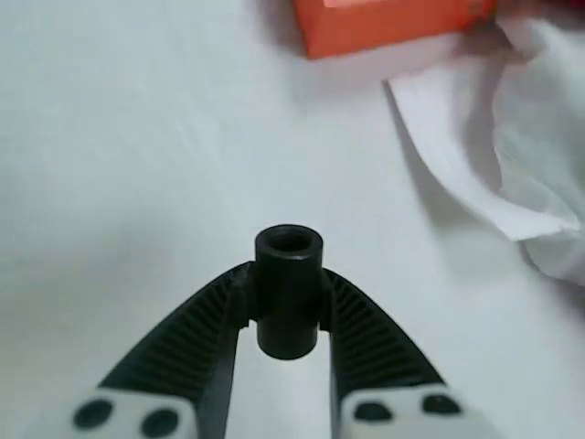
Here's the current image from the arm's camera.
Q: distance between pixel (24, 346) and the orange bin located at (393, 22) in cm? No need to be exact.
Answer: 24
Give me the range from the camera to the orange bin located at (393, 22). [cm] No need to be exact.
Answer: 20
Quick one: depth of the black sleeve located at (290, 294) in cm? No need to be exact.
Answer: 12
